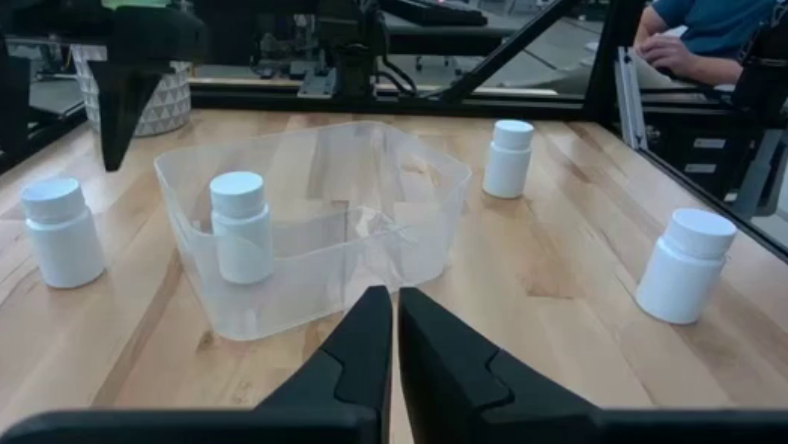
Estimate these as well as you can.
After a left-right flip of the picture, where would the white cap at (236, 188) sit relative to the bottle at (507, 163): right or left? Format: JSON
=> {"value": "right"}
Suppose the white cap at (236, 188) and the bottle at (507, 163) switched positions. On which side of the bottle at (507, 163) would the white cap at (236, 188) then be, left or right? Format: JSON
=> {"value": "right"}
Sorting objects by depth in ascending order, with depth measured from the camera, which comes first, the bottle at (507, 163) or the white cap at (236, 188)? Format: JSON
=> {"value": "the white cap"}
